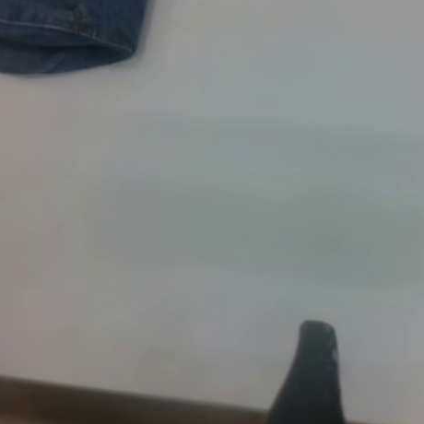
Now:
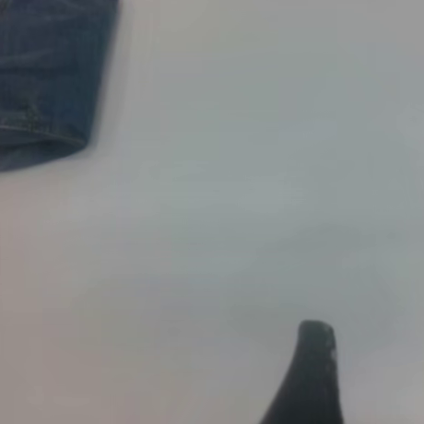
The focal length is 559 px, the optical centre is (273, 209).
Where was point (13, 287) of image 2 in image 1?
[53, 195]
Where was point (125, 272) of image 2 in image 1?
[165, 192]
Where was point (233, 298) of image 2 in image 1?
[271, 231]
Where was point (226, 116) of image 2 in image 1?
[280, 36]
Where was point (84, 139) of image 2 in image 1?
[131, 47]
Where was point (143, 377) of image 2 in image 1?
[176, 299]
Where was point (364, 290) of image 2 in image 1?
[406, 239]
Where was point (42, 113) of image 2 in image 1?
[90, 15]
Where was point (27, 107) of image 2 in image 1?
[74, 7]
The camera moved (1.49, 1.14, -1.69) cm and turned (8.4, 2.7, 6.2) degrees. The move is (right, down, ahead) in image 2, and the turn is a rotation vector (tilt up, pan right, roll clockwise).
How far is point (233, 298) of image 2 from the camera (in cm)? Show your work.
Same point in image 1: (271, 231)
Lens distortion: small
Corrected for the turn = (271, 231) rotated by (-8.4, -2.7, -6.2) degrees = (251, 316)
Disparity in x = 251 - 233 = 18 px
Pixels from centre = 251 - 273 = -22 px
Depth = (focal length · move right - pixels from centre · move ahead) / disparity = (559 · 1.49 - (-22) · (-1.69)) / 18 = (832.91 - 37.18) / 18 = 795.73 / 18 = 44.2 cm
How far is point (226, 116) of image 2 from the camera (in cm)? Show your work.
Same point in image 1: (280, 36)
Lens distortion: small
Corrected for the turn = (280, 36) rotated by (-8.4, -2.7, -6.2) degrees = (240, 124)
Disparity in x = 240 - 226 = 14 px
Pixels from centre = 240 - 273 = -33 px
Depth = (focal length · move right - pixels from centre · move ahead) / disparity = (559 · 1.49 - (-33) · (-1.69)) / 14 = (832.91 - 55.77) / 14 = 777.14 / 14 = 55.5 cm
